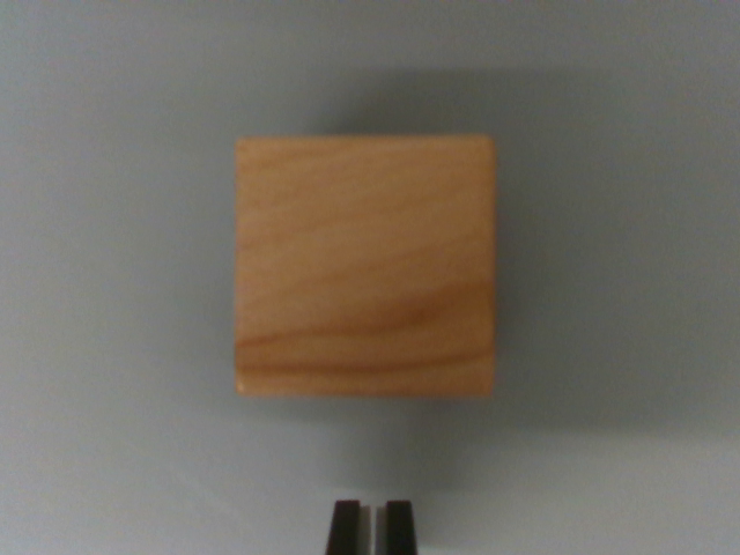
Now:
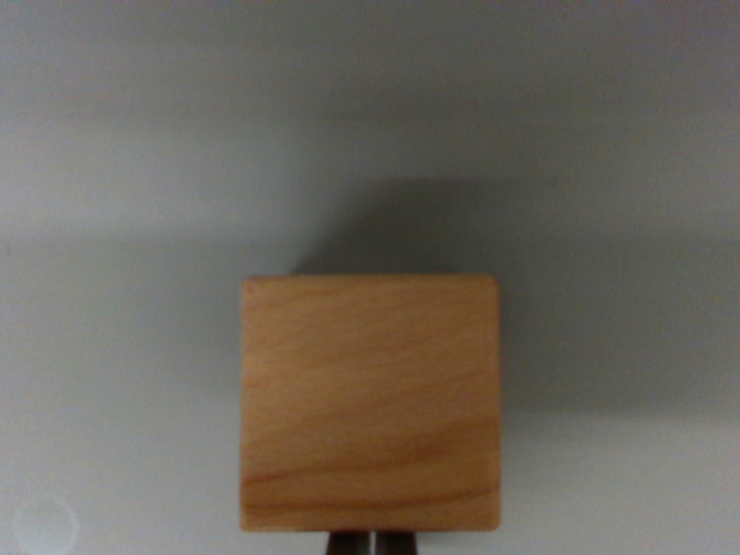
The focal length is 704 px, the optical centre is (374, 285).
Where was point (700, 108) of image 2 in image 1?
out of view
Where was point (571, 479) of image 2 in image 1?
[561, 60]
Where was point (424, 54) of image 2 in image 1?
out of view
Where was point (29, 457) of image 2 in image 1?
[13, 48]
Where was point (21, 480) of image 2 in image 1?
[4, 72]
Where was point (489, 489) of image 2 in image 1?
moved
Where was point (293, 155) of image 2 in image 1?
out of view
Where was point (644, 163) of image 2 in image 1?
out of view
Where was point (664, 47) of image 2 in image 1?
out of view
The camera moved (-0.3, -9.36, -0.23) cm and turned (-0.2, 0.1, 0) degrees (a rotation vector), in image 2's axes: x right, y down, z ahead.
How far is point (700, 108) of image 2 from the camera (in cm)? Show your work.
In image 1: out of view, so can't triangulate
Depth by eye ≈ 15.5 cm
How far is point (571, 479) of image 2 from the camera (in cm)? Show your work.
In image 1: (561, 60)
Lens distortion: small
Without the rotation = (561, 60) rotated by (0.2, -0.1, 0) degrees = (560, 57)
Disparity in y = 57 - 479 = -422 px
Pixels from centre = 57 - 285 = -228 px
Depth = (focal length * move down - pixels from centre * move ahead) / disparity = (704 * (-9.36) - (-228) * (-0.23)) / (-422) = (-6589.44 - 52.44) / (-422) = -6641.88 / (-422) = 15.7 cm
